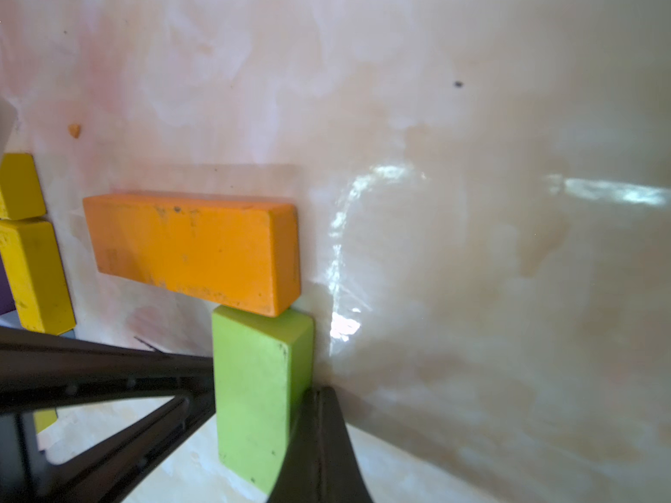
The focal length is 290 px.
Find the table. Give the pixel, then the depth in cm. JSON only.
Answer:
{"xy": [483, 214], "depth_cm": 6.8}

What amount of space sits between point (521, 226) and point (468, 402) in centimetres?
4.5

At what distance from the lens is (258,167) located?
87mm

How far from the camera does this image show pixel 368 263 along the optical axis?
3.21 inches

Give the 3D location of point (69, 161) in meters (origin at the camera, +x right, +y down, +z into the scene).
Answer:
(-0.123, -0.039, 0.123)

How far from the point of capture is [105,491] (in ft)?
0.259

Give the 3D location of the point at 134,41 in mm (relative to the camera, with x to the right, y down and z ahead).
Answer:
(-69, -68, 93)

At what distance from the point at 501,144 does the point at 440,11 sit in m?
0.029

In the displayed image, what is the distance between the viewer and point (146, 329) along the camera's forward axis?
132mm

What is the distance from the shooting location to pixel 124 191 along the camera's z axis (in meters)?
0.114

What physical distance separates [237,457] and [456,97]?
0.119m

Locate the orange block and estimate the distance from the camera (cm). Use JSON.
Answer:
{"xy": [196, 249], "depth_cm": 8.4}

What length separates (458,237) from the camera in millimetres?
71

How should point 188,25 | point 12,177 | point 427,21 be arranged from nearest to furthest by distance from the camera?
point 427,21 → point 188,25 → point 12,177

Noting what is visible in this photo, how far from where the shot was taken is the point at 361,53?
6.9cm

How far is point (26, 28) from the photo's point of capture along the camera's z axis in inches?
4.42

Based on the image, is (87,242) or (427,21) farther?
(87,242)

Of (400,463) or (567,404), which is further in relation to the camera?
(400,463)

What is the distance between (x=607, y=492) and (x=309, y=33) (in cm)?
12.5
